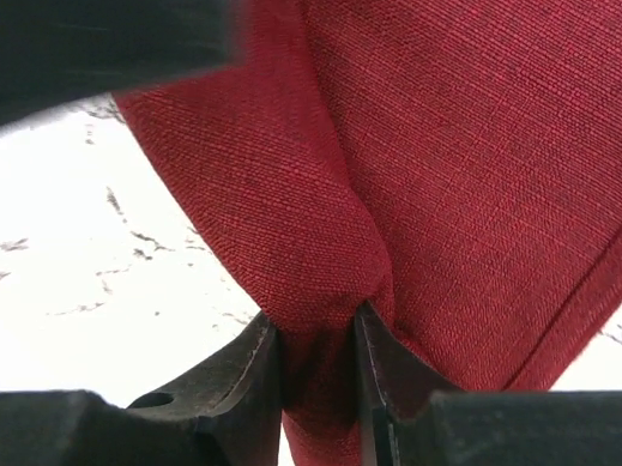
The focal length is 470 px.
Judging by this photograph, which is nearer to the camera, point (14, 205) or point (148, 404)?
point (148, 404)

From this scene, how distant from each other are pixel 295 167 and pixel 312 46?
0.035m

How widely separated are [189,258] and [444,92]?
9.9 centimetres

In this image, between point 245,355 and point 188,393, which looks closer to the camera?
point 188,393

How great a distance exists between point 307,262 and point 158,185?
66mm

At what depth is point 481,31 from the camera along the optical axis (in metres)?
0.117

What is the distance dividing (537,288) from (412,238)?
40 mm

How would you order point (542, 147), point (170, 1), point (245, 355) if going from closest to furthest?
point (170, 1)
point (245, 355)
point (542, 147)

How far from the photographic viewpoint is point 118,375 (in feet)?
0.641

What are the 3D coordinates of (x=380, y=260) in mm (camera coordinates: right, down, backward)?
(20, 8, -131)

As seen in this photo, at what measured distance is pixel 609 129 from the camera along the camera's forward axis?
0.118 m

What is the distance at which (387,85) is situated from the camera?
12.6cm

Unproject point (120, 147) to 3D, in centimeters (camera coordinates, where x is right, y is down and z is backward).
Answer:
(-6.1, -2.7, -15.5)

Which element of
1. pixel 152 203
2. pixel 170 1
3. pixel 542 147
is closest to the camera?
pixel 170 1

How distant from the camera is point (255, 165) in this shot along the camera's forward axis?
117 millimetres

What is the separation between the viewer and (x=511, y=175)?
5.01 inches

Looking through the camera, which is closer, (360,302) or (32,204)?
(360,302)

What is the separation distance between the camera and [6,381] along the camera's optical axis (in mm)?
212

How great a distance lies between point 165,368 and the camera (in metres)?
0.188

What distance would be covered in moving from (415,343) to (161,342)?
0.097 meters

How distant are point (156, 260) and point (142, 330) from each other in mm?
32

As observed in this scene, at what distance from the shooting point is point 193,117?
116 millimetres

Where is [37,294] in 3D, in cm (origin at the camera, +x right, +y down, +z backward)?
(-10.6, 2.4, -18.8)
